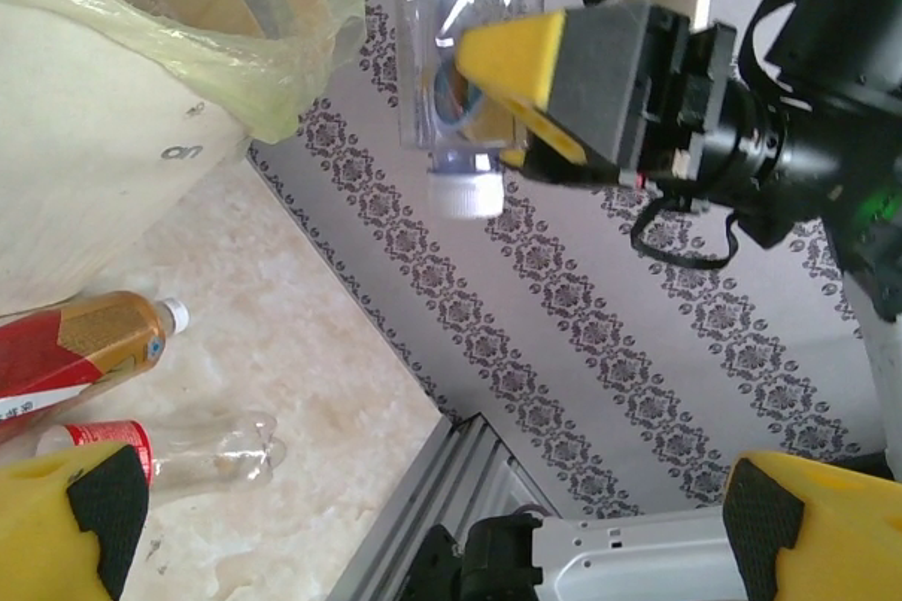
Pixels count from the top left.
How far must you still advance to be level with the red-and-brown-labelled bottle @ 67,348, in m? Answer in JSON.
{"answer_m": 0.238}
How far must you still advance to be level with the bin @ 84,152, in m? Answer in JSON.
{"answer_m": 0.191}
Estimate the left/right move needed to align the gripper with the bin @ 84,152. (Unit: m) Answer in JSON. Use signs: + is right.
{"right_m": -0.161}
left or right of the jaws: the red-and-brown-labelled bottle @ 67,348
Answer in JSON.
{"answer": "left"}
